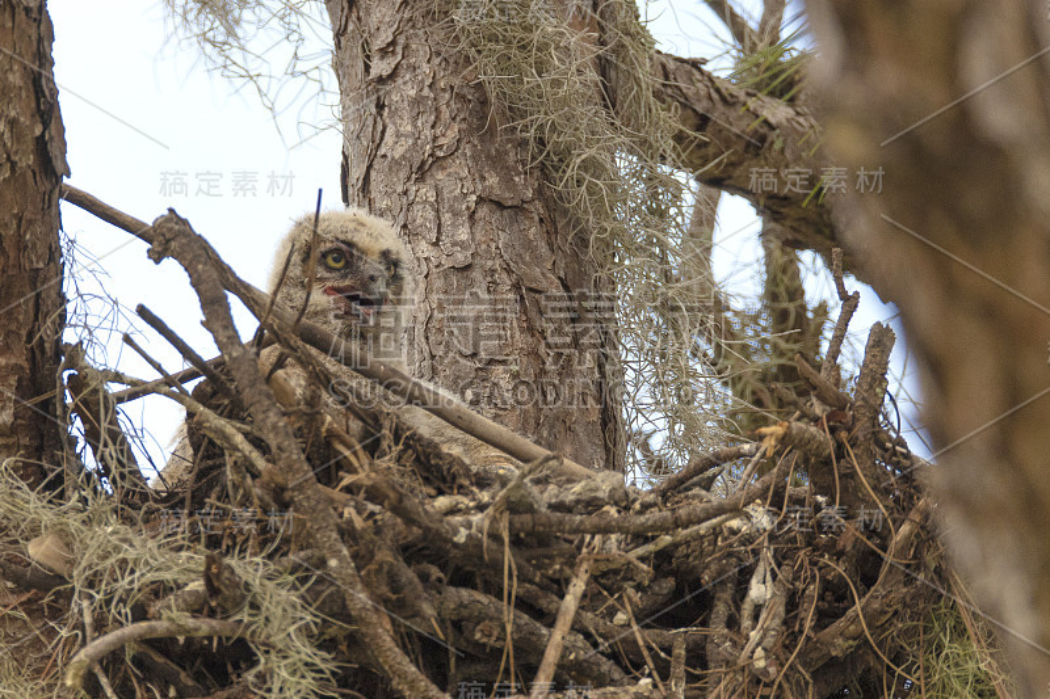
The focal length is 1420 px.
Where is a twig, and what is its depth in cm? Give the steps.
Pixel: (642, 519)
Edges: (463, 527), (784, 475)
Size in the image = sqrt((784 - 463)**2 + (527 - 475)**2) = 325 px
True size ~ 27.2 cm
Depth = focal length * true size / size in the image = 1420 * 27.2 / 325 = 118.8 cm
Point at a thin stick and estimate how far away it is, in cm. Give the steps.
Pixel: (185, 350)
Edges: (137, 306), (236, 399)
Size in the image = sqrt((236 - 137)**2 + (399 - 306)**2) = 136 px
True size ~ 11.4 cm
Depth = focal length * true size / size in the image = 1420 * 11.4 / 136 = 119.0 cm
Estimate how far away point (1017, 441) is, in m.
0.724
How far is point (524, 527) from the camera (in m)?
1.185
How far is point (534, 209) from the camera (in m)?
1.751
